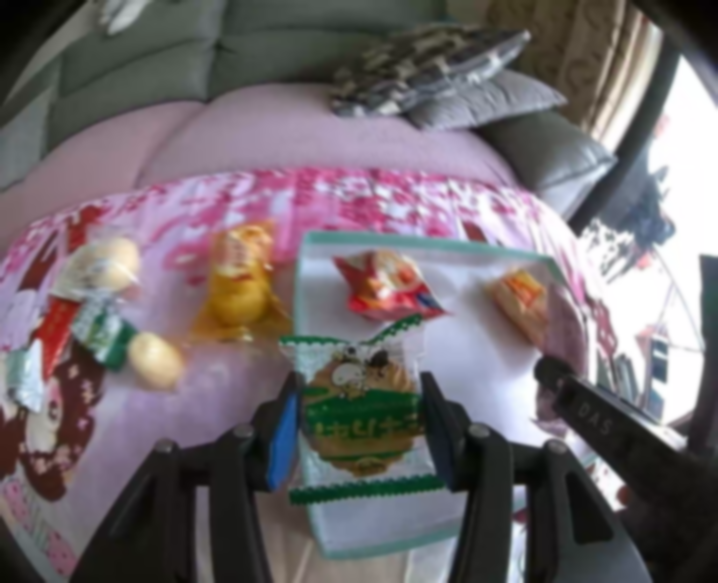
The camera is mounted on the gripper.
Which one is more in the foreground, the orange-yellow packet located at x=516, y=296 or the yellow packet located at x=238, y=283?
The yellow packet
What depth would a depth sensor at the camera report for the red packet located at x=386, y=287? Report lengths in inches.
6.8 inches
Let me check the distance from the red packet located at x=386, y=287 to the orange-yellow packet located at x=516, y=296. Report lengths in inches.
5.2 inches
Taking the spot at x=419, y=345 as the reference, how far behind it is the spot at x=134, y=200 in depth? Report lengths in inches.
5.5 inches
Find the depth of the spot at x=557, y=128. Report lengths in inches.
15.9 inches
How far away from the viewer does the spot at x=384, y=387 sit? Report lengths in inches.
4.0 inches
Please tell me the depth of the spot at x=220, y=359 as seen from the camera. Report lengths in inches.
7.0 inches
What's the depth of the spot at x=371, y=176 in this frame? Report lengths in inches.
13.4 inches
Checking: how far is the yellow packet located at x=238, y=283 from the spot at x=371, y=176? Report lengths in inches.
10.0 inches
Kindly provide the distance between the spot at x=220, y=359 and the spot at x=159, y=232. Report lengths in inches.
6.8 inches
